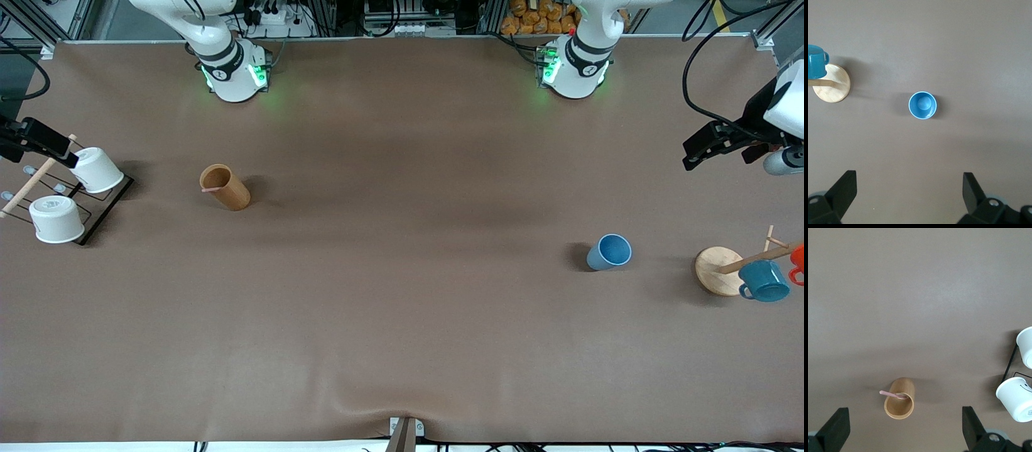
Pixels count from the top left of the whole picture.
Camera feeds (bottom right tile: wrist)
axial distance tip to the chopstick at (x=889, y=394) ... 33.5cm
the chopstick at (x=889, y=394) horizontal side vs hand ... Left
